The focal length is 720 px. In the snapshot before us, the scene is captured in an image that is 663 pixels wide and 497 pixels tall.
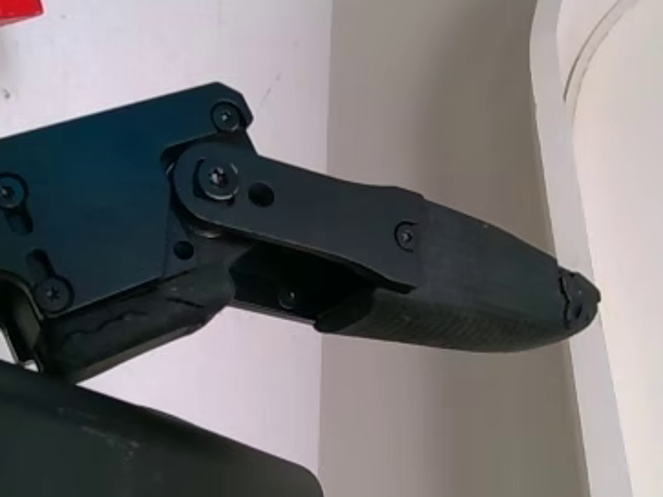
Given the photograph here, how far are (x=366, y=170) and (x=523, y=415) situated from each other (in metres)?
0.353

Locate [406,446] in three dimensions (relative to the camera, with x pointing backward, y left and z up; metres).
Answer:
(-0.689, -0.071, -0.191)

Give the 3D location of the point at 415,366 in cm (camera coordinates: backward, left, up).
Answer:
(-72.8, -8.3, -11.9)

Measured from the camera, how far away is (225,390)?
51.1 centimetres

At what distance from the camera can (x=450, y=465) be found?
0.673 m

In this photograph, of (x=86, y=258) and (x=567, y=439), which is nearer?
(x=86, y=258)

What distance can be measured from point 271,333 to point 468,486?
233 mm

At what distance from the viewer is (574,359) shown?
2.008 ft

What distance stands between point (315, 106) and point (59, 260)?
825 millimetres

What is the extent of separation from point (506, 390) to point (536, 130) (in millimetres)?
276

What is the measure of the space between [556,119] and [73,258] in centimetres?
75.4

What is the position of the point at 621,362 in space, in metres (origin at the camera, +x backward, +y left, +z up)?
(-0.744, -0.291, -0.116)

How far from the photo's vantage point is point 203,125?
0.301ft

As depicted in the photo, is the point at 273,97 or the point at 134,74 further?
the point at 273,97

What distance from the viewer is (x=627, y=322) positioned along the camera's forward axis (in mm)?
766

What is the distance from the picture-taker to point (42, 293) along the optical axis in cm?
7.6

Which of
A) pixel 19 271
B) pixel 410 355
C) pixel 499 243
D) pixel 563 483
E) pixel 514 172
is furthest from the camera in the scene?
pixel 514 172

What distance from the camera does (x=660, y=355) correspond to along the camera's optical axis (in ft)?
2.423

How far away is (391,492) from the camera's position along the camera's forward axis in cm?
67.1

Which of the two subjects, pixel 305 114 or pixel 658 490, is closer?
pixel 658 490

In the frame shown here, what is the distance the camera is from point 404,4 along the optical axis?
101.6cm

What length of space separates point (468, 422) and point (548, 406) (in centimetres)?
7.5

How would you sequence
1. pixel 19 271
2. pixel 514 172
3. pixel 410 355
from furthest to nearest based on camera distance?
1. pixel 514 172
2. pixel 410 355
3. pixel 19 271
